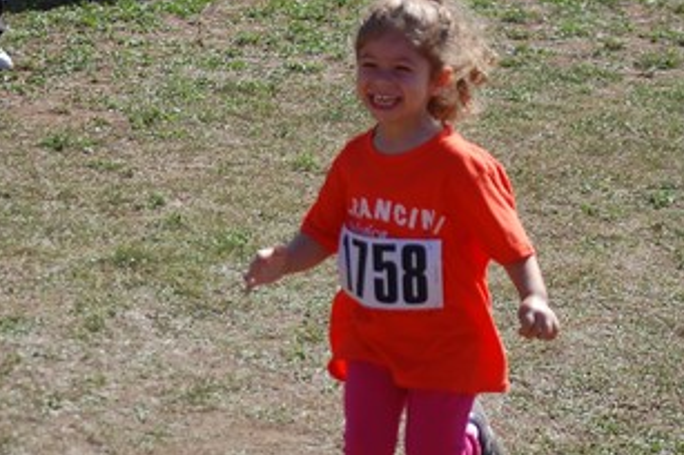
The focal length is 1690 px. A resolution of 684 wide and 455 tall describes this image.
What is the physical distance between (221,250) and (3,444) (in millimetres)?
1805

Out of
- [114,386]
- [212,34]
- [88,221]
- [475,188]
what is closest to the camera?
[475,188]

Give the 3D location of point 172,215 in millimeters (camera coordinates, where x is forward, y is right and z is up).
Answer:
(6812, -682, 49)

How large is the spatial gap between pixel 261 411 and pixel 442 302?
4.03 ft

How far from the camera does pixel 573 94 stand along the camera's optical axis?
8.89 meters

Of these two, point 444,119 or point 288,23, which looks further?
point 288,23

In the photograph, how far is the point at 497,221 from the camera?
4207 millimetres

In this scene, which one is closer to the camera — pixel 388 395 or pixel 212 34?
pixel 388 395

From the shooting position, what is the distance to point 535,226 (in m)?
7.14

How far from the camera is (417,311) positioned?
4247 millimetres

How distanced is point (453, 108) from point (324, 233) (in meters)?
0.47

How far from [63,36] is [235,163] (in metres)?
2.02

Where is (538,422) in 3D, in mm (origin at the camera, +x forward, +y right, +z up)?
(5445, 629, -625)

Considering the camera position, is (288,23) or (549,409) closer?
(549,409)

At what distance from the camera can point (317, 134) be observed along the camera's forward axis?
797 centimetres

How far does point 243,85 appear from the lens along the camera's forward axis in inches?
336

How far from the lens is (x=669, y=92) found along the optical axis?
29.7ft

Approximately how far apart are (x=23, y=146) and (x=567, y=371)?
9.22ft

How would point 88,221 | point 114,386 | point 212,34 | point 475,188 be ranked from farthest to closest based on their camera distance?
point 212,34, point 88,221, point 114,386, point 475,188

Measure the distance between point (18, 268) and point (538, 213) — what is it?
7.62 feet

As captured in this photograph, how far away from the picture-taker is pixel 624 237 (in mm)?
7062

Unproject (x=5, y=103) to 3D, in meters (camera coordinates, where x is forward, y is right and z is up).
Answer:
(7.89, -1.57, 0.58)

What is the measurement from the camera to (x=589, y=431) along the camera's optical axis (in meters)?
5.41
